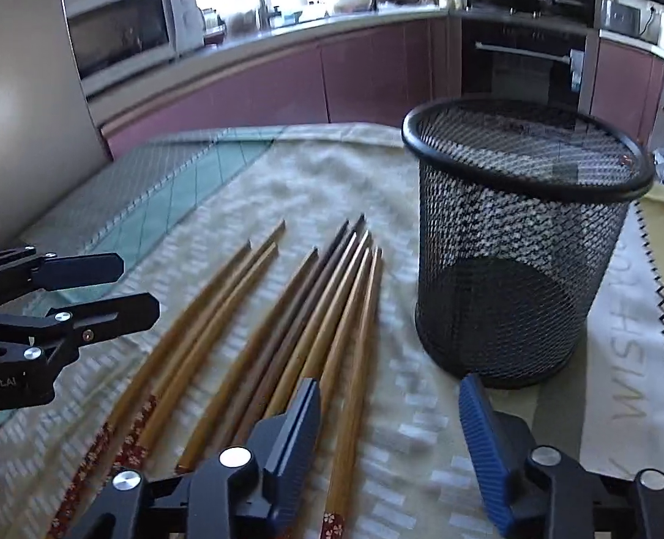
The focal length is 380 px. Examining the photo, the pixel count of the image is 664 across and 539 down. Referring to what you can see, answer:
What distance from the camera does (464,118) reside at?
0.457 feet

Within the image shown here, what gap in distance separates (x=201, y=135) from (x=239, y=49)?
0.48 meters

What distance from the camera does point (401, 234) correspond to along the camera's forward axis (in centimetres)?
22.4

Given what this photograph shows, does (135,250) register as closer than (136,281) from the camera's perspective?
No

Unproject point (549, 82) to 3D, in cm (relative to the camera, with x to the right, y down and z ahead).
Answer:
(119.0, -111.3, 169.8)

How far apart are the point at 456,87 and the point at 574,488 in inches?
94.22

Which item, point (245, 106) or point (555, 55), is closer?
point (245, 106)

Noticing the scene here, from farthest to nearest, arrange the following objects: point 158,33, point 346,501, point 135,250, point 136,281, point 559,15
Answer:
1. point 559,15
2. point 158,33
3. point 135,250
4. point 136,281
5. point 346,501

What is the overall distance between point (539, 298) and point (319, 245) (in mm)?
146

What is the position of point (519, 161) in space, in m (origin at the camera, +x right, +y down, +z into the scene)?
(0.072, -0.044, 0.131)

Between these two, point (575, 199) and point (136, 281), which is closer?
point (575, 199)

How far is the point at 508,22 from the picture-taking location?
1612mm

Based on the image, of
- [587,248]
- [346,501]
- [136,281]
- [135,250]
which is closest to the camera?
[587,248]

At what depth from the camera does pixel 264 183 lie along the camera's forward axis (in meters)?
0.30

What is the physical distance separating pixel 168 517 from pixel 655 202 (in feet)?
1.09

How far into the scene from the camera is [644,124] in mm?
1440

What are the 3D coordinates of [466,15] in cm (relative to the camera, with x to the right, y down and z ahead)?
(71.0, -150.2, 172.0)

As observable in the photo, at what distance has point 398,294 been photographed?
0.611ft

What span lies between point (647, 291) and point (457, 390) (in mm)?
131

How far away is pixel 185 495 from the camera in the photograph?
2.80 inches

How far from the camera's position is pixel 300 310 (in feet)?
0.62

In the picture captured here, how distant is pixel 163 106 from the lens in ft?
2.11

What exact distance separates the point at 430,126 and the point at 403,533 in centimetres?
14.7
